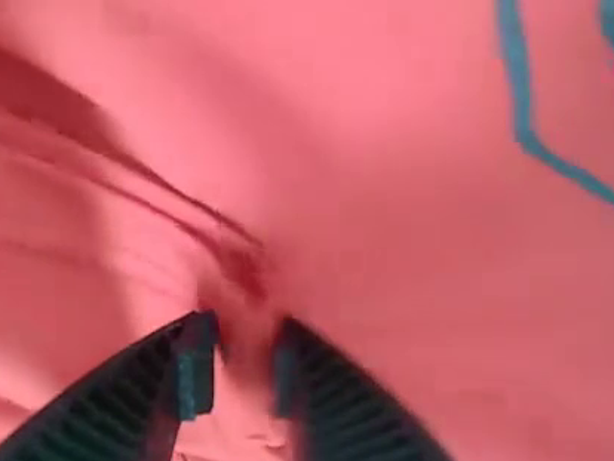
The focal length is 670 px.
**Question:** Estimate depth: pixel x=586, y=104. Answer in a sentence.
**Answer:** The z-distance from the camera to pixel x=586, y=104 is 119 mm.

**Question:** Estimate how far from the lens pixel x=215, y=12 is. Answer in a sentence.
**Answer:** Seen from the camera, pixel x=215, y=12 lies at a depth of 112 mm.

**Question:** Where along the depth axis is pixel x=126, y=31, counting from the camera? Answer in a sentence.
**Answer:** The distance between the lens and pixel x=126, y=31 is 113 mm.

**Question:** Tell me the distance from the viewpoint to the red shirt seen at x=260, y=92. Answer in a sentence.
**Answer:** The range from the camera to the red shirt seen at x=260, y=92 is 117 mm.

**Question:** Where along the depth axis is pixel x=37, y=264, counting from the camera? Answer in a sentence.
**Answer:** Along the camera's viewing axis, pixel x=37, y=264 is 130 mm out.

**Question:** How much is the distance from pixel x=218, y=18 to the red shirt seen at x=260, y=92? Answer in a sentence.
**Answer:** The actual distance between pixel x=218, y=18 and the red shirt seen at x=260, y=92 is close to 14 mm.

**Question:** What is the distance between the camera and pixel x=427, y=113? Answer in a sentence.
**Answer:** Pixel x=427, y=113 appears at a camera distance of 119 mm.

